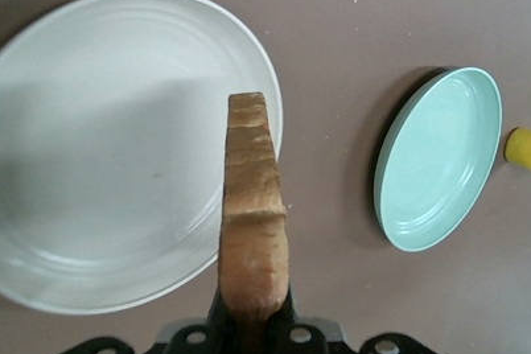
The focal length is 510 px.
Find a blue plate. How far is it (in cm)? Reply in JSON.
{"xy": [440, 143], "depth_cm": 55.4}
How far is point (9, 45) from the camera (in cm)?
23.7
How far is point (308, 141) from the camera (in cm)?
42.4
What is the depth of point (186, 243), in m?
0.351
